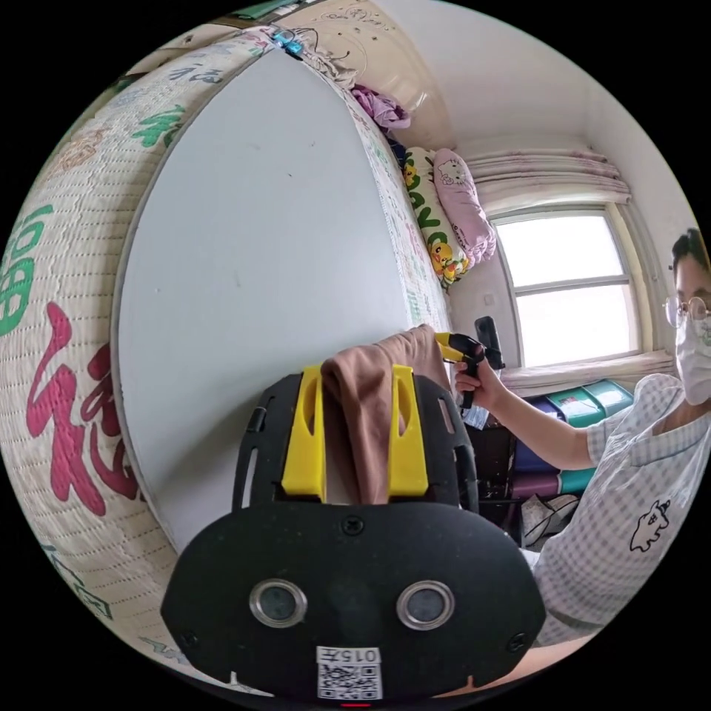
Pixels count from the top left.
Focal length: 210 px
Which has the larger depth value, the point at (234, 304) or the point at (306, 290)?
The point at (306, 290).
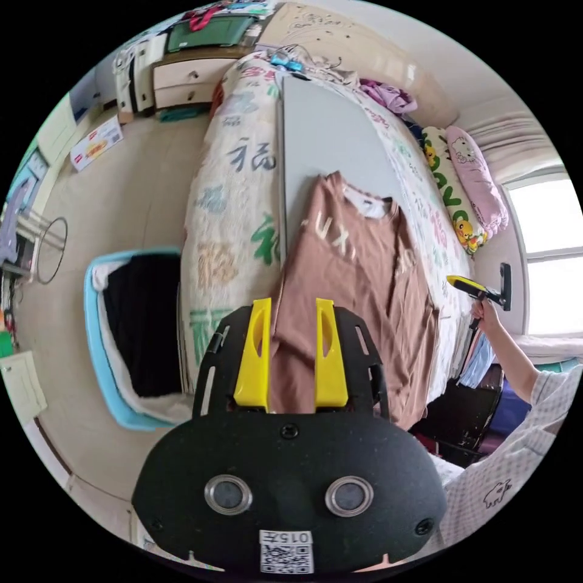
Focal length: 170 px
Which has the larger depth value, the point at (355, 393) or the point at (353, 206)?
The point at (353, 206).
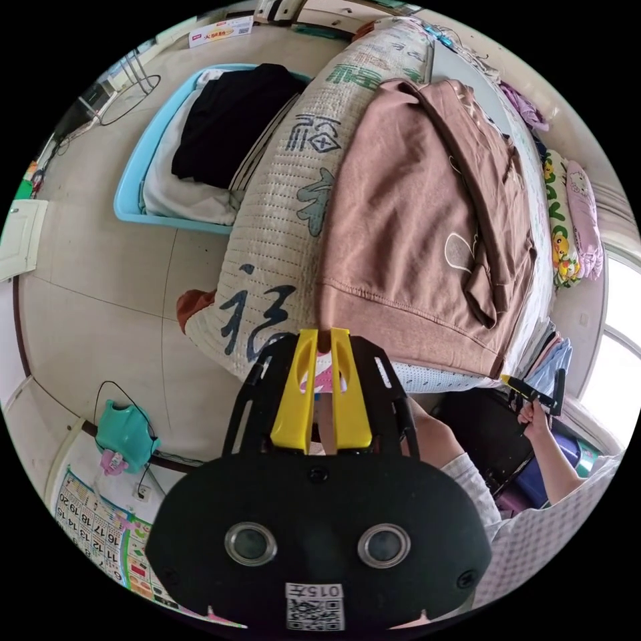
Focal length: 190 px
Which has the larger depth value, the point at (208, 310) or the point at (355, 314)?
The point at (208, 310).
